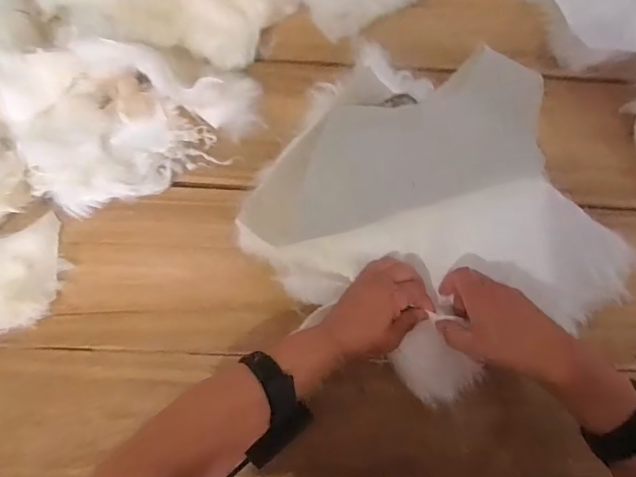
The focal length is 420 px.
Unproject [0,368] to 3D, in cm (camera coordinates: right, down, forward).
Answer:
(-34.0, 13.9, 45.8)

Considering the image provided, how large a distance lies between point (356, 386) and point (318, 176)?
23.7 cm

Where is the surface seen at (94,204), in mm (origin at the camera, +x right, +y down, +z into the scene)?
(-259, -40, 494)

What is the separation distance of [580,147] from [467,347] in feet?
1.002

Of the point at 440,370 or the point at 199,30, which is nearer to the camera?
the point at 440,370

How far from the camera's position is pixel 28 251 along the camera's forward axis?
18.79 inches

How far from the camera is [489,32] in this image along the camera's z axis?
0.583 metres

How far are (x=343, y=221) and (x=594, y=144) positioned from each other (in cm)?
33.4

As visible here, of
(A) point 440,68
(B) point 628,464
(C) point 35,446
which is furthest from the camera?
(A) point 440,68

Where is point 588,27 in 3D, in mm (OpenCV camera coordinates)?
(362, -283, 552)

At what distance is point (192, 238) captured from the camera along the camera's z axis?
49.5cm

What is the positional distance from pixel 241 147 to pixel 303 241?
0.149 meters

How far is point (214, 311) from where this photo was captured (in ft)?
1.556

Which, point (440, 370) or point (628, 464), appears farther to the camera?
point (440, 370)

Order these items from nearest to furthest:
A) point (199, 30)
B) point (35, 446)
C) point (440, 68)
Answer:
point (35, 446)
point (199, 30)
point (440, 68)

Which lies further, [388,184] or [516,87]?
[516,87]

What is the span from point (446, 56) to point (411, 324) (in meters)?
0.362

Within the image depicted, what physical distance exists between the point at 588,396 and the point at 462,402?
0.123 meters

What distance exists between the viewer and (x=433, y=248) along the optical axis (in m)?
0.471

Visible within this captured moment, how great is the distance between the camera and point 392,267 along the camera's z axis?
1.434 ft

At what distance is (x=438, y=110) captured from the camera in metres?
0.505

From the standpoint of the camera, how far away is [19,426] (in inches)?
17.31

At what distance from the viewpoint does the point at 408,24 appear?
0.553m
